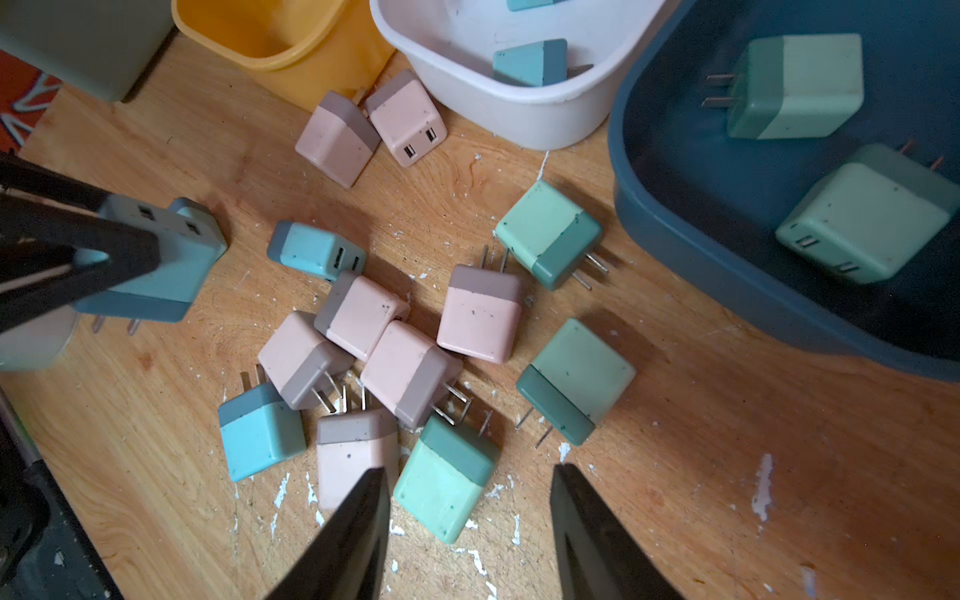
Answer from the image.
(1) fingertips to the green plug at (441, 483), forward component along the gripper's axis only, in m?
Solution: The green plug at (441, 483) is 0.05 m ahead.
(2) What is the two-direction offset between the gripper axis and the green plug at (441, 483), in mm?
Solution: Move the gripper 15 mm to the left and 69 mm down.
